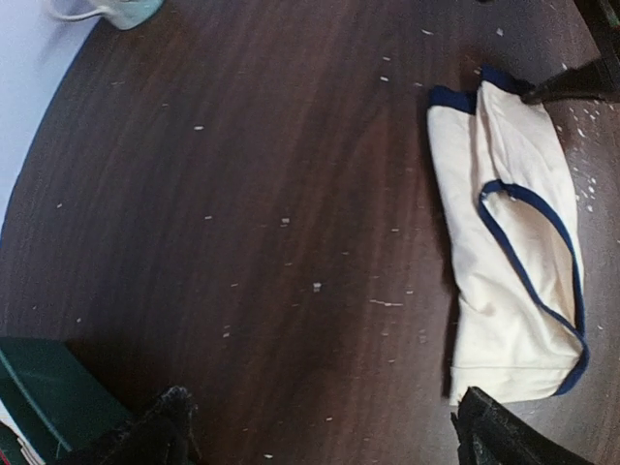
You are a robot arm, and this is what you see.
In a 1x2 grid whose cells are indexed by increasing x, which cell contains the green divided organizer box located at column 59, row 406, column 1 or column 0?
column 0
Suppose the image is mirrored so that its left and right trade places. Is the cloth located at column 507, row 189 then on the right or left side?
left
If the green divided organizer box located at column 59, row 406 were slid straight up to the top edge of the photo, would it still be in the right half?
no
